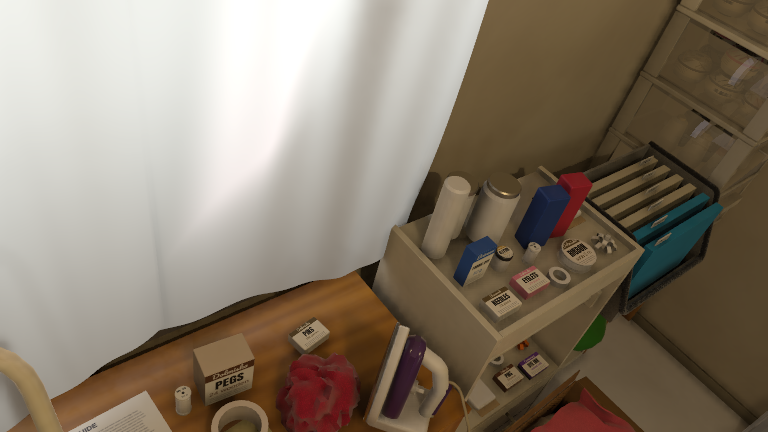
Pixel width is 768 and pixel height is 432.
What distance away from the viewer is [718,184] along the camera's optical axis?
166.5cm

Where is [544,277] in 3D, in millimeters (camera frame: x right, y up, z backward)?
(331, -127, -1243)

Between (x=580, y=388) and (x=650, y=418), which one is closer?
(x=580, y=388)

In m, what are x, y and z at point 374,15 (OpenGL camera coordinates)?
(-0.014, 0.298, -0.897)

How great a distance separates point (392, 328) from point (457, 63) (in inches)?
22.64

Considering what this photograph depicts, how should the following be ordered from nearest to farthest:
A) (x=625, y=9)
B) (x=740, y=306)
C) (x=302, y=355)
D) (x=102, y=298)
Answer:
1. (x=102, y=298)
2. (x=302, y=355)
3. (x=625, y=9)
4. (x=740, y=306)

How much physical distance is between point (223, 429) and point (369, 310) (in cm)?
39.4

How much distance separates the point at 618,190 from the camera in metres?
1.580

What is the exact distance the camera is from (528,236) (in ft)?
4.271

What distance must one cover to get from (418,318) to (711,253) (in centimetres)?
136.5

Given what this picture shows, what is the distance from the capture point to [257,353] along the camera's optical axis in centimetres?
117.8

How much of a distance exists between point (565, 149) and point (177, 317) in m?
1.235

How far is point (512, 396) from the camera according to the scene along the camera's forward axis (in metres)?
1.600

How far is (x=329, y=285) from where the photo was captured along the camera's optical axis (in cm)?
133.8

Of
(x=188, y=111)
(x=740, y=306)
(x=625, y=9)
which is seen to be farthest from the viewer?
(x=740, y=306)

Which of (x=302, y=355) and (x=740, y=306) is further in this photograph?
(x=740, y=306)

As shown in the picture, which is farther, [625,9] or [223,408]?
[625,9]

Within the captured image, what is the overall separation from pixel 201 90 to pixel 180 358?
23.03 inches

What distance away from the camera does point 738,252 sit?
2.050m

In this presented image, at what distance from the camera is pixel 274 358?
1.178 m

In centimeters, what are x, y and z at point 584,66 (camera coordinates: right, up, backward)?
(51.2, 38.2, -154.2)

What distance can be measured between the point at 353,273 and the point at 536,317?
424mm

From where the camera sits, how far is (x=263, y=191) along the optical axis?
3.347 feet
